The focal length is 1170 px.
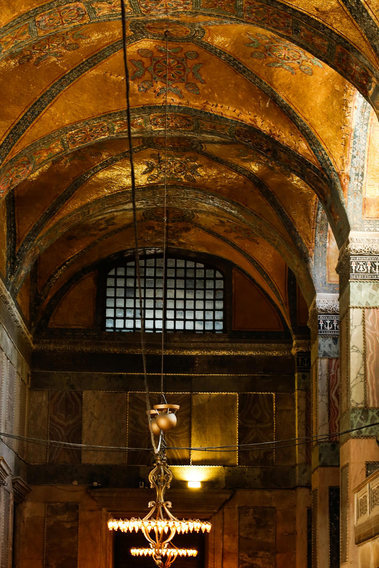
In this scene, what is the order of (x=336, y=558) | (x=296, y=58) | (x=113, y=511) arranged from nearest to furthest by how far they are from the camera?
(x=296, y=58)
(x=336, y=558)
(x=113, y=511)

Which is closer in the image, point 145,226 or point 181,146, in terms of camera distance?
point 181,146

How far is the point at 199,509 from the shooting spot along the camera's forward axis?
26104 mm

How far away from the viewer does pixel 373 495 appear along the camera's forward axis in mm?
14647

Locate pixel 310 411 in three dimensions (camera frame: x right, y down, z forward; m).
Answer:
(2.72, 2.87, 26.26)

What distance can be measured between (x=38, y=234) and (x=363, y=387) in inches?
321

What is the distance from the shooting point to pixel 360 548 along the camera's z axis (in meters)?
15.9

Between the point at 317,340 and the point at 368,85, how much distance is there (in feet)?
27.5

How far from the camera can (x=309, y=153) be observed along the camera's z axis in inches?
752

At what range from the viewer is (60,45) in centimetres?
1730

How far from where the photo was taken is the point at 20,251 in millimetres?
23290

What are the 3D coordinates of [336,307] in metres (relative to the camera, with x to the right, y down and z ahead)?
(2.88, 0.47, 22.89)

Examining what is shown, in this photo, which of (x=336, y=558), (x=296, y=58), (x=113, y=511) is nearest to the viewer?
(x=296, y=58)

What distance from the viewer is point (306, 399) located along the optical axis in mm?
26468

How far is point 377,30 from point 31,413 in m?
15.0

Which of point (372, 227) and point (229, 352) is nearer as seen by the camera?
point (372, 227)

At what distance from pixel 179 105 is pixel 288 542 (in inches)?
435

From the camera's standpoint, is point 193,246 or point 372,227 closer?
point 372,227

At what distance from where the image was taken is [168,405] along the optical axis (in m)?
16.9

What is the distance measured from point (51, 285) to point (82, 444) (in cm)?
375

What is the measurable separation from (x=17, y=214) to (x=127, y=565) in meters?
8.66

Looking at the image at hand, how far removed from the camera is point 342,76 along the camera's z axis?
16.3 metres

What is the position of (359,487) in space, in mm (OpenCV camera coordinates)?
(2382, 2854, 16300)
